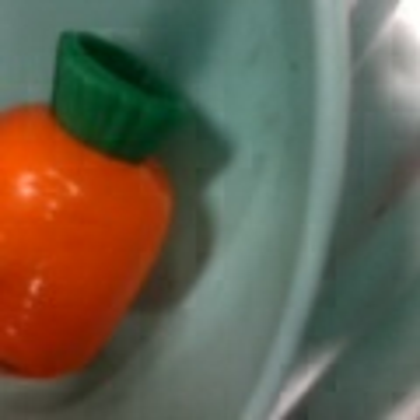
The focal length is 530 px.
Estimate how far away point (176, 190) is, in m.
0.102
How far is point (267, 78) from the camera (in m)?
0.086
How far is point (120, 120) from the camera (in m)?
0.075
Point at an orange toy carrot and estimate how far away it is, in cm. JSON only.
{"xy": [85, 208], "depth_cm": 7.6}
